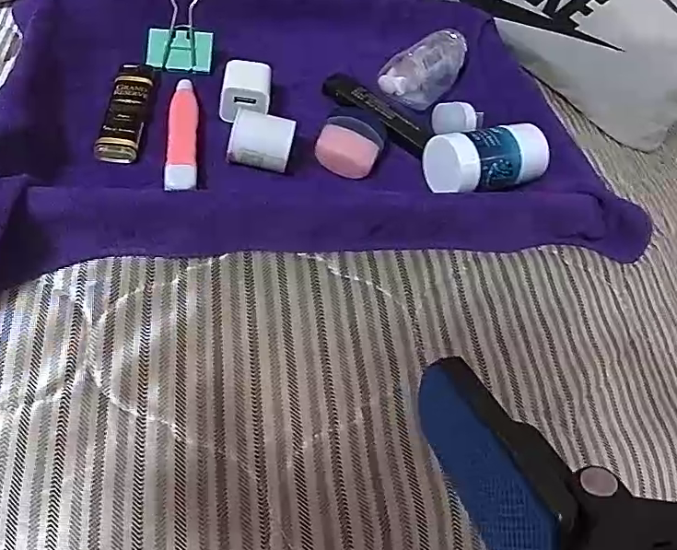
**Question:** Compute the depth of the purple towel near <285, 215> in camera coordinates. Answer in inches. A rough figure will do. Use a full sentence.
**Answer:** The purple towel near <285, 215> sits 10 in from the camera.

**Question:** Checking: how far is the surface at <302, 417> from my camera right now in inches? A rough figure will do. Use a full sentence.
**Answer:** The surface at <302, 417> has a depth from the camera of 9 in.

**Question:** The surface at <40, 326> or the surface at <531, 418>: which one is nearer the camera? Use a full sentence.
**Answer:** From the camera's viewpoint, the closer of the surface at <40, 326> and the surface at <531, 418> is the surface at <40, 326>.

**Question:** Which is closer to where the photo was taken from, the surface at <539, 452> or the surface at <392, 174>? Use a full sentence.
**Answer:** Between the surface at <539, 452> and the surface at <392, 174>, the lens is nearest to the surface at <539, 452>.

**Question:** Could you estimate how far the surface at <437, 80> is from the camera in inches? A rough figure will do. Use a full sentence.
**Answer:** The surface at <437, 80> sits 14 in from the camera.

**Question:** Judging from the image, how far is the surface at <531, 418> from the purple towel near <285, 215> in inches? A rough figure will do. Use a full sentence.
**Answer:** The distance separating the surface at <531, 418> and the purple towel near <285, 215> is roughly 6 in.

